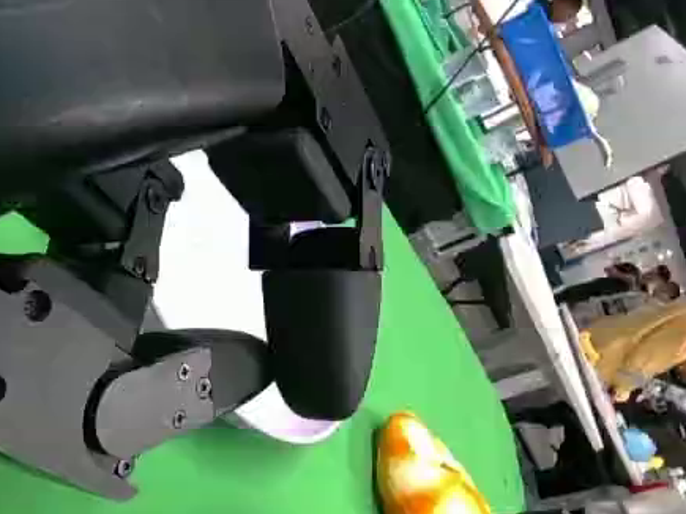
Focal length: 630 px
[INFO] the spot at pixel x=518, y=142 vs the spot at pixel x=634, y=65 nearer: The spot at pixel x=518, y=142
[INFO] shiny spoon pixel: Can't see any shiny spoon
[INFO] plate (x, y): x=196, y=278
